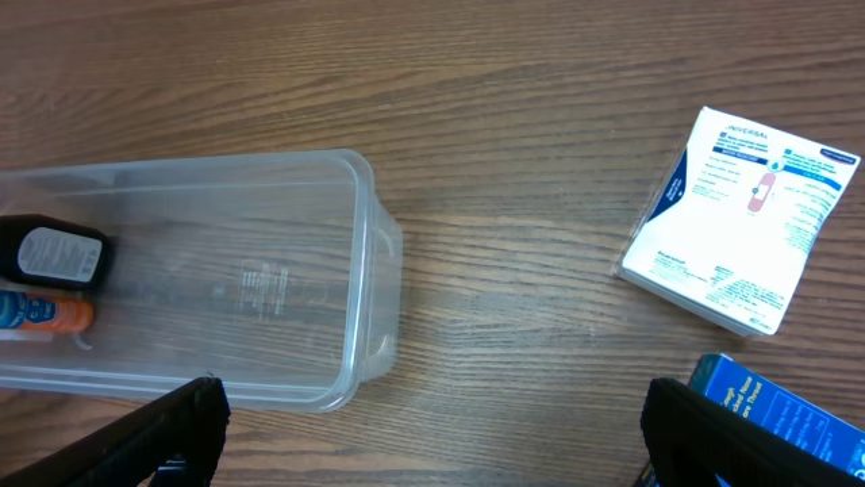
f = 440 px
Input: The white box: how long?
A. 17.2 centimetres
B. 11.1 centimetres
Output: B
